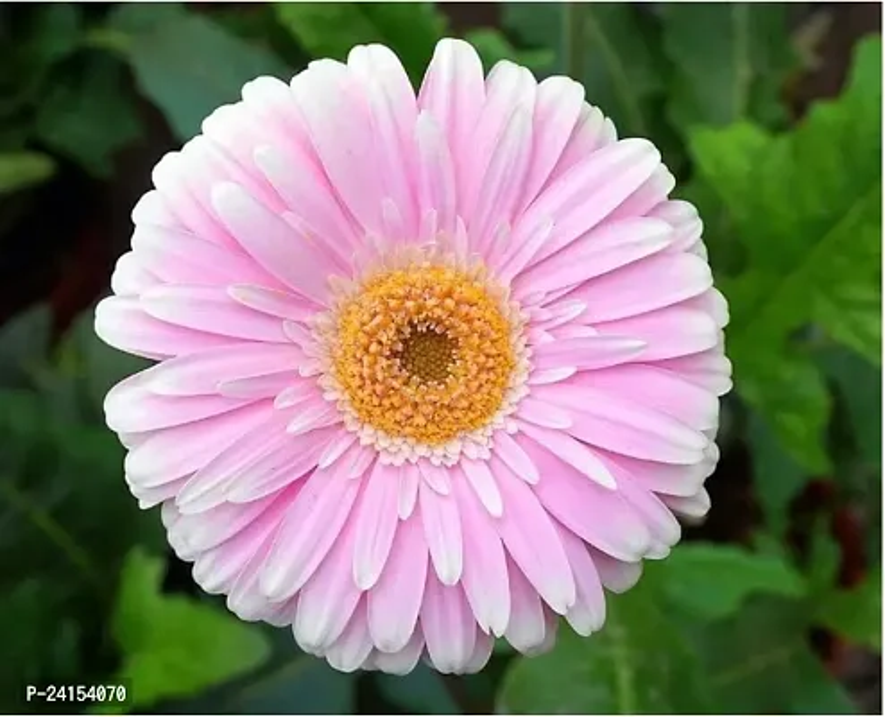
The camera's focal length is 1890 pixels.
Q1. Guess how far the tiny central florets is from the lens. [mm] Leave out the unit.
A1. 325

Q2. camera to the pink petal seen at column 482, row 563 distance pls
[mm] Leave out the unit.
A2. 293

Q3. So how far away from us is the pink and white petal seen at column 626, row 425 in this picture in mm? Leave out the unit.
A3. 291

Q4. Quick check: how far is the pink and white petal seen at column 626, row 425 from the pink petal seen at column 482, row 563 in mm? Leave out the unit.
A4. 31

